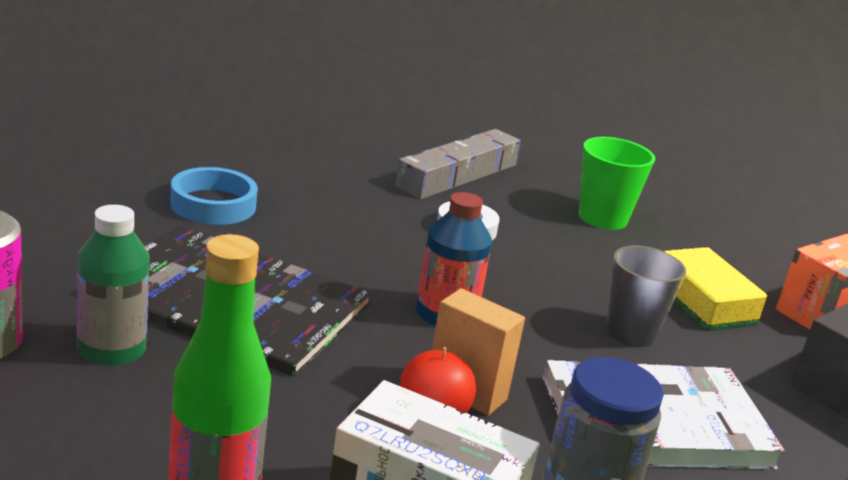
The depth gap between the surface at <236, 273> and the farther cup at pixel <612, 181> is 24.3 inches.
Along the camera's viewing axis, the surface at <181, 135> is 53.7 inches out.
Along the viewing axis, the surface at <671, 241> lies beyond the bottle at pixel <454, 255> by 11.0 inches.
